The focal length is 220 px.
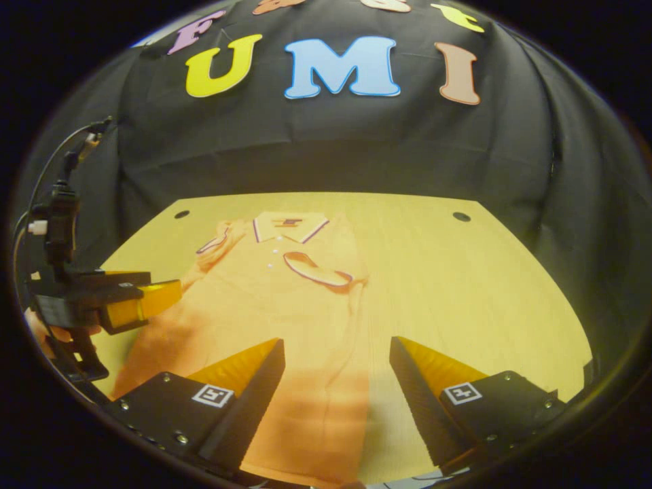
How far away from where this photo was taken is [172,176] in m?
0.663

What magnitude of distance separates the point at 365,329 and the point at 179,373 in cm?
25.9

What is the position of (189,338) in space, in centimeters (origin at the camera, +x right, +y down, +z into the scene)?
(-19.2, 14.5, 23.1)

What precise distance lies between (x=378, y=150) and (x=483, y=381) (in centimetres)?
66.9

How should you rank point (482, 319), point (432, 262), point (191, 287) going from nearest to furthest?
point (482, 319), point (191, 287), point (432, 262)

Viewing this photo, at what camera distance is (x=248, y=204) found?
23.63 inches

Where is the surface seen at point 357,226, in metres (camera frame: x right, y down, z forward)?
(0.069, -0.045, 0.473)

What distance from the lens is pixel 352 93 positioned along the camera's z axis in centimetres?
49.6

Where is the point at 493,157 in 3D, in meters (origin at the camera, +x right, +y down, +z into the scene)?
(0.554, -0.337, 0.509)

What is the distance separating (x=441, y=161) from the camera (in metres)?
0.576

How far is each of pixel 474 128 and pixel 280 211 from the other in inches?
26.84

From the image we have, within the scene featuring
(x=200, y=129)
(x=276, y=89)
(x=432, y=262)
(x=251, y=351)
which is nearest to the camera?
(x=251, y=351)

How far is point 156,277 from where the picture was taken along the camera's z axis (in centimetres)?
33.2

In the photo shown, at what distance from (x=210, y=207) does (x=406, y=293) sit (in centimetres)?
59.6

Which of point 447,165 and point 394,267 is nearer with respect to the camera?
point 394,267

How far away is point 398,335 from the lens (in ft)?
0.812

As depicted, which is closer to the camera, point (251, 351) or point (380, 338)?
point (251, 351)

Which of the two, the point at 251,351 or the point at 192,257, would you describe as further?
the point at 192,257

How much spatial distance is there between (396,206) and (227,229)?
430 millimetres

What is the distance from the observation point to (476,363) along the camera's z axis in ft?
0.623

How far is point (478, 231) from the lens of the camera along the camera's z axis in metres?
0.446

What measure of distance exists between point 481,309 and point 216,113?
0.927 meters

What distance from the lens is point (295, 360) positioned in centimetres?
22.1
